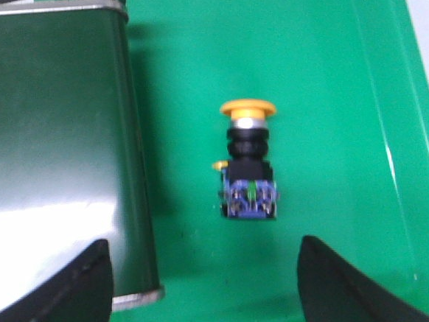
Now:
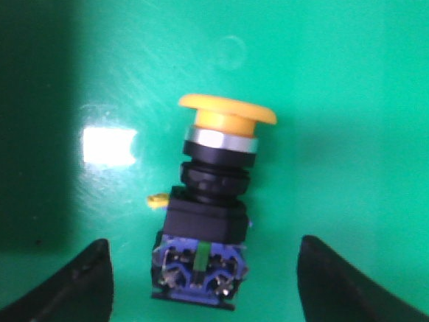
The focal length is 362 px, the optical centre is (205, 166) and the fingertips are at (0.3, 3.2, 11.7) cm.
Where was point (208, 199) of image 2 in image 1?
[248, 158]
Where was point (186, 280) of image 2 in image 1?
[245, 206]
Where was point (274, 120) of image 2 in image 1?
[275, 110]
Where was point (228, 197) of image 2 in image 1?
[259, 156]
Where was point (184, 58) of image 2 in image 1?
[213, 89]
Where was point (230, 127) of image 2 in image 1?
[254, 115]
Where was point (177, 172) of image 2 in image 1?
[225, 150]
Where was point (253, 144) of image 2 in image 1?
[267, 124]
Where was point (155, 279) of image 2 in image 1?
[227, 209]
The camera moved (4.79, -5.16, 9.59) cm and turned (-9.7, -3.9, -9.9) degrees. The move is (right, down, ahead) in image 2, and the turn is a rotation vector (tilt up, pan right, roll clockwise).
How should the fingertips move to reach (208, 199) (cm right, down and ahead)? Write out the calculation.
Same point in image 1: (248, 158)
Lens distortion: small
Without the rotation = (248, 158) rotated by (9.7, 3.9, 9.9) degrees = (280, 106)
Disparity in y = 106 - 199 = -93 px
Pixels from centre = 106 - 166 = -60 px
Depth = (focal length × move down - pixels from centre × move ahead) / disparity = (362 × (-5.16) - (-60) × 9.59) / (-93) = (-1867.92 - (-575.4)) / (-93) = -1292.52 / (-93) = 13.9 cm
Right of the camera = (x - centre x) × depth / focal length = (208 - 205) × 13.9 / 362 = 0.1 cm
Down from the camera = (y - centre y) × depth / focal length = (199 - 166) × 13.9 / 362 = 1.3 cm
From the fingertips = (right, down, depth) - fingertips = (0.1, 1.3, 13.9) - (0.3, 3.2, 11.7) = (-0.2, -1.9, 2.2) cm
Would the fingertips close on that exact spot? no
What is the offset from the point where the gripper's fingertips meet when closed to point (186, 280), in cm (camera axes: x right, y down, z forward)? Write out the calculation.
Same point in image 1: (245, 206)
Lens distortion: small
Without the rotation = (245, 206) rotated by (9.7, 3.9, 9.9) degrees = (268, 153)
Disparity in y = 153 - 280 = -127 px
Pixels from centre = 153 - 166 = -13 px
Depth = (focal length × move down - pixels from centre × move ahead) / disparity = (362 × (-5.16) - (-13) × 9.59) / (-127) = (-1867.92 - (-124.67)) / (-127) = -1743.25 / (-127) = 13.7 cm
Right of the camera = (x - centre x) × depth / focal length = (186 - 205) × 13.7 / 362 = -0.7 cm
Down from the camera = (y - centre y) × depth / focal length = (280 - 166) × 13.7 / 362 = 4.3 cm
From the fingertips = (right, down, depth) - fingertips = (-0.7, 4.3, 13.7) - (0.3, 3.2, 11.7) = (-1.0, 1.1, 2.0) cm
Would the fingertips close on that exact spot? no
